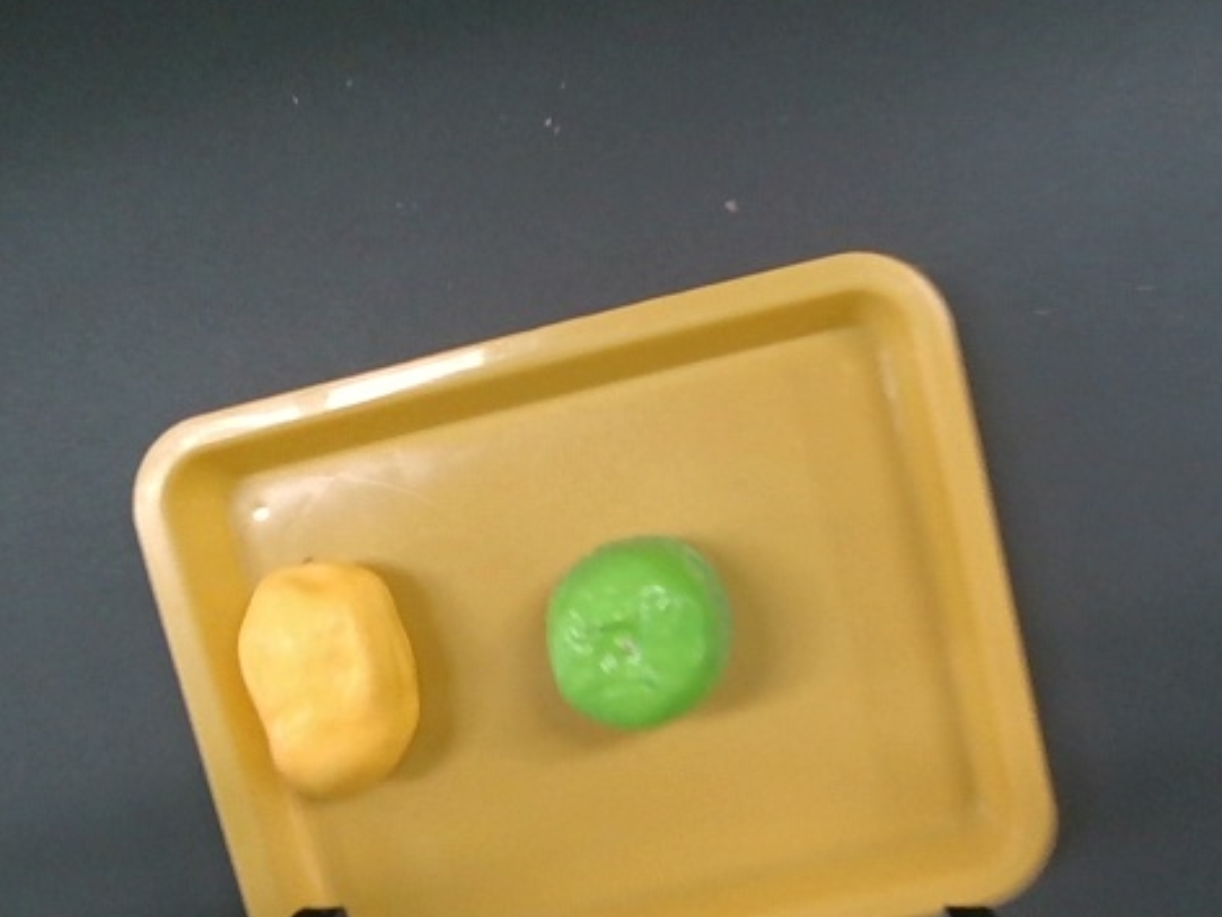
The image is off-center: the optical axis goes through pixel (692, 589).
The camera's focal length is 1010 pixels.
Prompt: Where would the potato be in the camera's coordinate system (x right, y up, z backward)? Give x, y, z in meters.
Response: -0.132, -0.032, -0.359

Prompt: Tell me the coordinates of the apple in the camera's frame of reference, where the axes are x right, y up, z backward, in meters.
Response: -0.019, -0.014, -0.349

